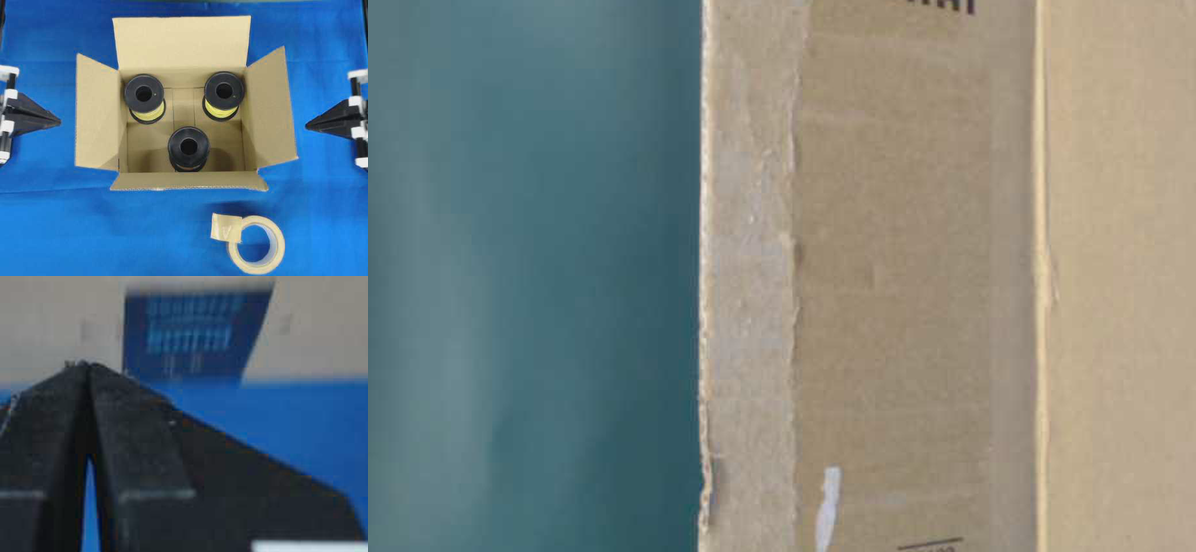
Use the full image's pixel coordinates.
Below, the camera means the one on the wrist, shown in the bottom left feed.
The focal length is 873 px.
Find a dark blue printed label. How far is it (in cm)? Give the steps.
Pixel: (200, 333)
Endpoints: (124, 333), (258, 333)
Span in pixels = 258 - 124 = 134 px
Actual span ≈ 5.0 cm
Depth = focal length * actual span / span in pixels = 873 * 5.0 / 134 = 32.6 cm
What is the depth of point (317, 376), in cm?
35.5
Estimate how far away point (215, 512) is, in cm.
9.1
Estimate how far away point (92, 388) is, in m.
0.13
